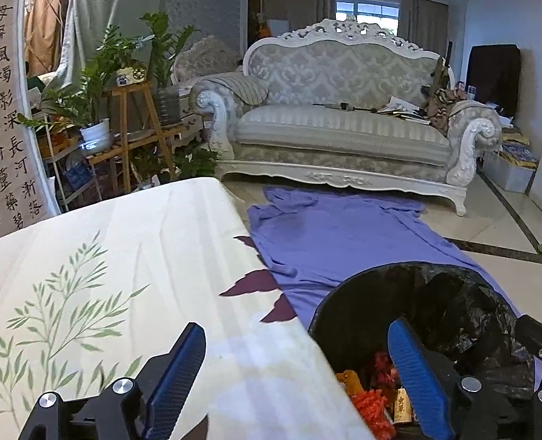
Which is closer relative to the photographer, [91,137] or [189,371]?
[189,371]

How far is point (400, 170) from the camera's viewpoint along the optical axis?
156.2 cm

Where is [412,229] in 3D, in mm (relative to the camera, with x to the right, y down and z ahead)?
(742, 40, 1406)

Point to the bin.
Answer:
(434, 270)

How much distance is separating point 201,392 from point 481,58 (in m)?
4.283

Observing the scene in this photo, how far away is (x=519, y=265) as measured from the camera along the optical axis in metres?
1.129

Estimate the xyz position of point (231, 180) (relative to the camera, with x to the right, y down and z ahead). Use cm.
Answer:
(-27.1, -27.0, 196.8)

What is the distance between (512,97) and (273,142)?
8.830ft

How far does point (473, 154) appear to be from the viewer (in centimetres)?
137.4

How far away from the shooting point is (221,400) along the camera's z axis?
0.154m

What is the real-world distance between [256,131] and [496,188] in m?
2.068

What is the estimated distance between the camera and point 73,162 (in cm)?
131.3

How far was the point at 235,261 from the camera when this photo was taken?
27.0cm

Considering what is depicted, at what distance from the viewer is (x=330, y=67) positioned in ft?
6.383

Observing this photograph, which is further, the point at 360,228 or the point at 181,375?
the point at 360,228

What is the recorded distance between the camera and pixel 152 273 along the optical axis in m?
0.259

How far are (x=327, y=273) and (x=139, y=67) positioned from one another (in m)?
1.326

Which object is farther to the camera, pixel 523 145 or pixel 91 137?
pixel 523 145
